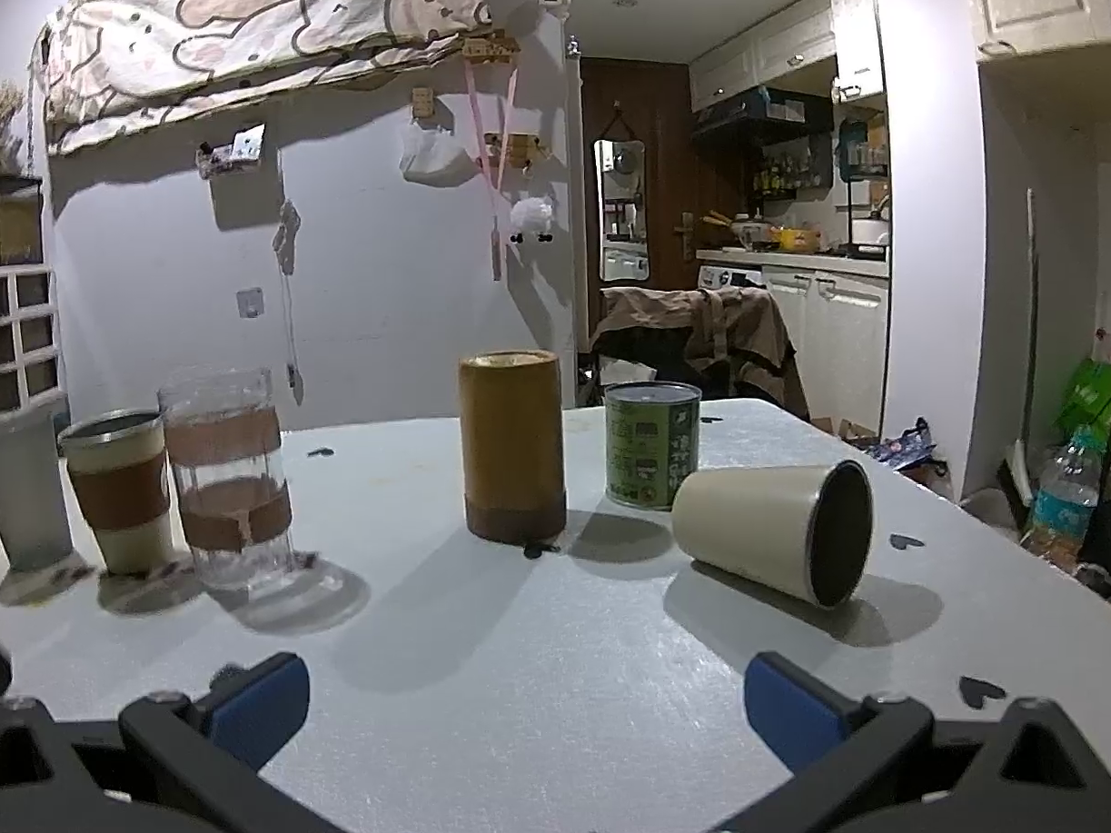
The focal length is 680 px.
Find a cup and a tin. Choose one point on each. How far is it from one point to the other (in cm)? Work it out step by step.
Cup: pixel (778, 530), depth ≈ 32.3 cm
Tin: pixel (652, 444), depth ≈ 46.8 cm
Difference across the image ≈ 6.5 cm
Depth difference = 46.8 - 32.3 = 14.5 cm
Straight-line distance = √(difference across the image² + depth difference²) = √(6.5² + 14.5²) = 15.9 cm
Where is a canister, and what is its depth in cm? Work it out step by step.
Position in the image: (511, 446)
Edge pixels: (461, 451), (564, 446)
Span in the image = √((564 - 461)² + (451 - 446)²) = 103 px
Physical span ≈ 6.7 cm
Distance = focal length × physical span / span in the image = 680 × 6.7 / 103 = 44.2 cm
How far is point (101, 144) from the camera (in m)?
1.019
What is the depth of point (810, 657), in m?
0.301
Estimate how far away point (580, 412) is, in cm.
75.6
